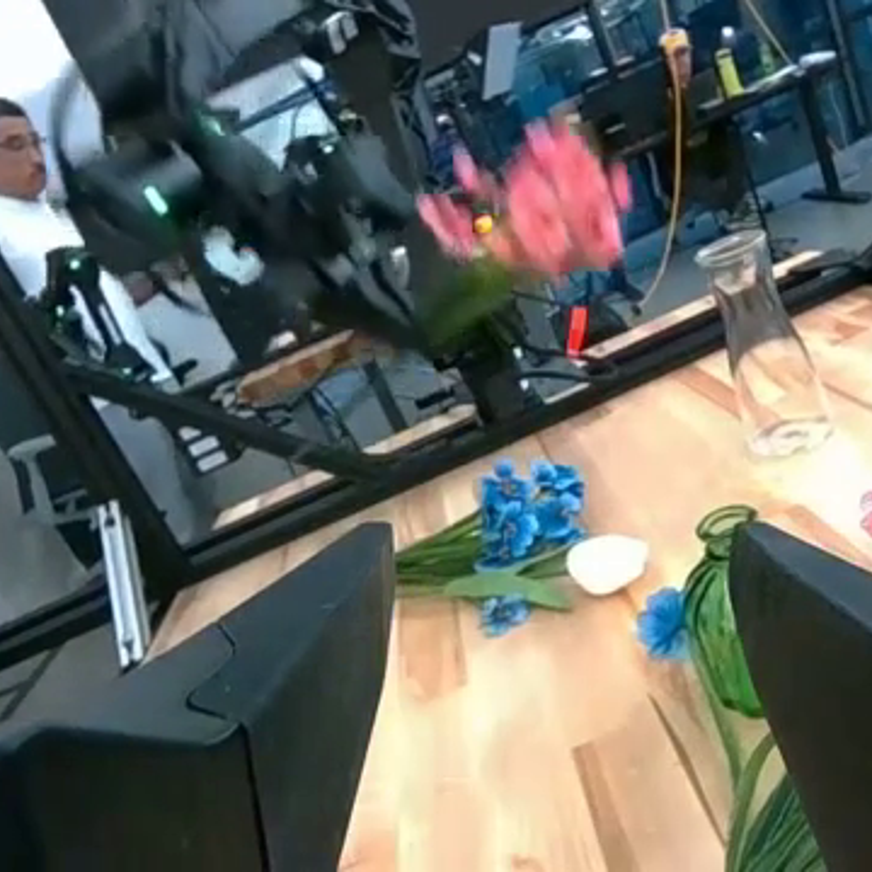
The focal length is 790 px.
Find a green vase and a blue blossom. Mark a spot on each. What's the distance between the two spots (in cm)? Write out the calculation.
Green vase: pixel (718, 655), depth ≈ 31.3 cm
Blue blossom: pixel (660, 626), depth ≈ 35.7 cm
Offset in the image plane ≈ 1.5 cm
Depth offset = 35.7 − 31.3 = 4.4 cm
Straight-line distance = √(offset in the image plane² + depth offset²) = √(1.5² + 4.4²) = 4.6 cm
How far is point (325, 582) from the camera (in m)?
0.085
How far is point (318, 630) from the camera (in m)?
0.074
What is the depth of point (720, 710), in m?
0.309
